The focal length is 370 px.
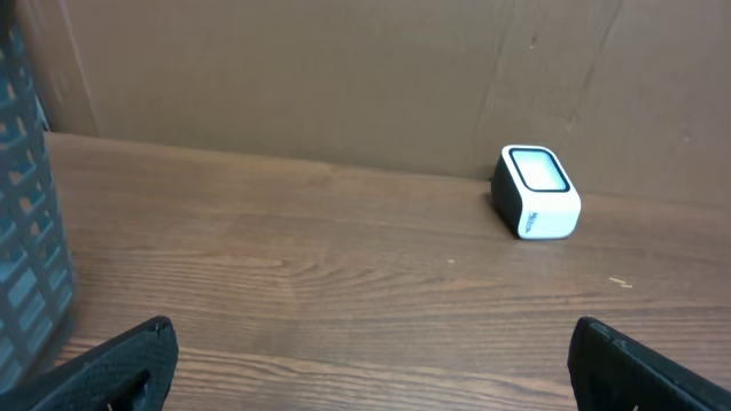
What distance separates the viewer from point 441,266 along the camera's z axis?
44.3cm

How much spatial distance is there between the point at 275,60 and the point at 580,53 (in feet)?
1.480

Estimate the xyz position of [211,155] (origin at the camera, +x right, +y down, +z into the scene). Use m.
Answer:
(-0.252, -0.082, 0.611)

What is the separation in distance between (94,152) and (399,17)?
1.669ft

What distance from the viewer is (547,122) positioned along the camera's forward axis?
0.593 meters

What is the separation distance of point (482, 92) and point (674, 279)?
1.187 feet

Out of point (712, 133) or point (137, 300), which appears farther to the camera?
point (712, 133)

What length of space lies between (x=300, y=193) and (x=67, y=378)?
1.602 ft

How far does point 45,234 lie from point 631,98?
725 millimetres

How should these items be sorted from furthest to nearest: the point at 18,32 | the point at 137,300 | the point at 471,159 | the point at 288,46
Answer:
the point at 471,159, the point at 288,46, the point at 137,300, the point at 18,32

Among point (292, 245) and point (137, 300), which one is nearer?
point (137, 300)

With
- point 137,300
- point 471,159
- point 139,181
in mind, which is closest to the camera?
point 137,300

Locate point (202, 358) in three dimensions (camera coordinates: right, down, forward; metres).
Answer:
(-0.137, 0.129, 0.312)

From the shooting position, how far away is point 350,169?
0.626 metres

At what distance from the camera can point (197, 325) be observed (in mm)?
339

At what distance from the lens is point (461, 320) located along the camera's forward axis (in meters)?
0.379

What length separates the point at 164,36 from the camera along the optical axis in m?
0.569

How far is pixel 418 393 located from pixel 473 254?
0.211 metres

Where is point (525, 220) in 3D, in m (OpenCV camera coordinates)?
(0.212, 0.021, 0.493)

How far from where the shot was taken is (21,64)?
219mm

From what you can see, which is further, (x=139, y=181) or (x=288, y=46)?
(x=288, y=46)

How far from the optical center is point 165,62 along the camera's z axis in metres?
0.590

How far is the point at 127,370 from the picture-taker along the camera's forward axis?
2.87 inches
